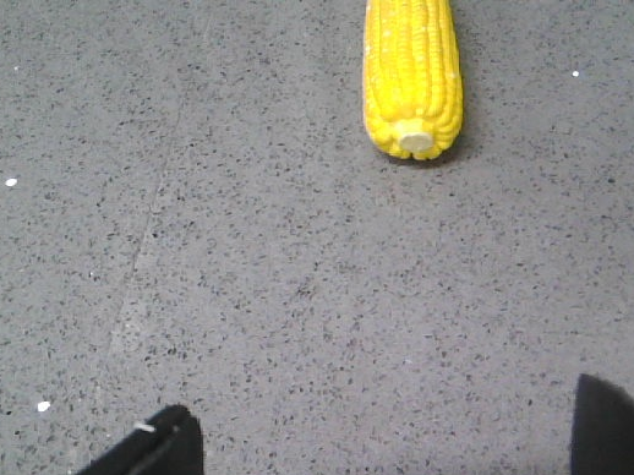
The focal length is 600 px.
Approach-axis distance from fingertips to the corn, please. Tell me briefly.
0.214 metres from the fingertips.

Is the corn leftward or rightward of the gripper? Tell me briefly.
Going by the photo, right.

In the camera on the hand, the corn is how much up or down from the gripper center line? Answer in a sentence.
Offset is 0.060 metres up.

